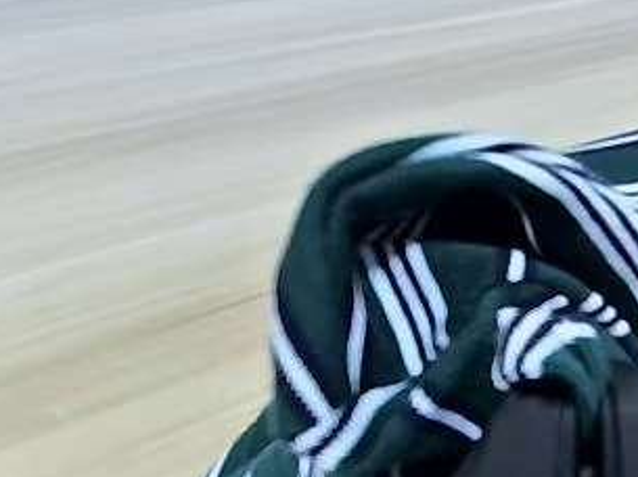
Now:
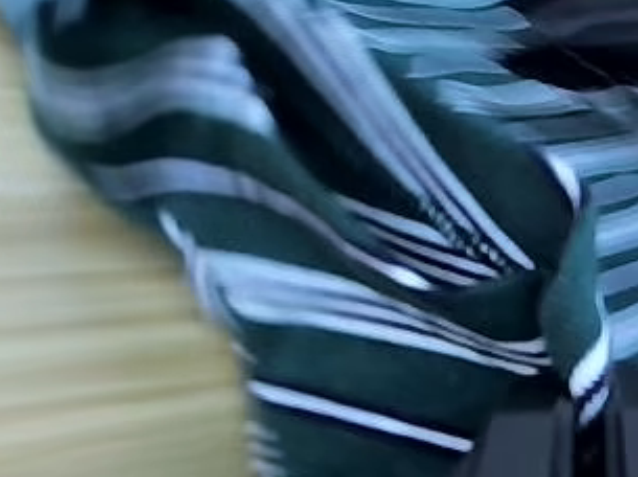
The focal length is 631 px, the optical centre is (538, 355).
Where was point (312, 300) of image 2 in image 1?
hidden
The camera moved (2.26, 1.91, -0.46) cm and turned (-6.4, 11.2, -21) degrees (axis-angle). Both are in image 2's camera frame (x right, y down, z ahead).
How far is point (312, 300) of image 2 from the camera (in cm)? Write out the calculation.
Same point in image 1: hidden, so can't triangulate
Depth by eye: about 15.3 cm
